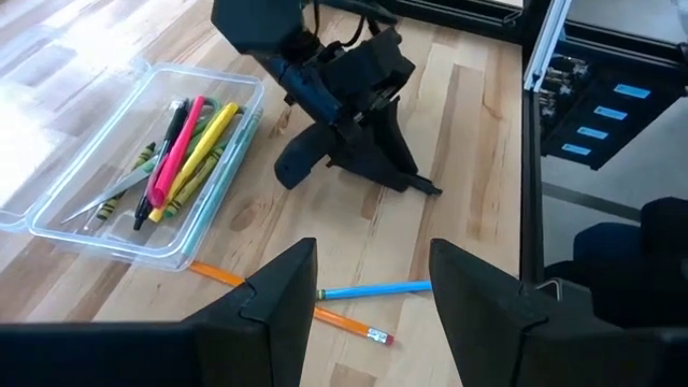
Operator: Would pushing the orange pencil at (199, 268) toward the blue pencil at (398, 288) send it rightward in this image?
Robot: Yes
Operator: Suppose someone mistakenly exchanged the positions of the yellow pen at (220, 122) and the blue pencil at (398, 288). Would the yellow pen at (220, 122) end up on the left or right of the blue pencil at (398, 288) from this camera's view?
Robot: Right
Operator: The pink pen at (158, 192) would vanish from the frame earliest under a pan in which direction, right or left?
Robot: Right
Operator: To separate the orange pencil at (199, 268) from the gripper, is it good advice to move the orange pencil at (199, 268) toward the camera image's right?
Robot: No
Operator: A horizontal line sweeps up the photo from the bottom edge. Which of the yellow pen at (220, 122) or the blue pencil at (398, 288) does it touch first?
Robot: The blue pencil
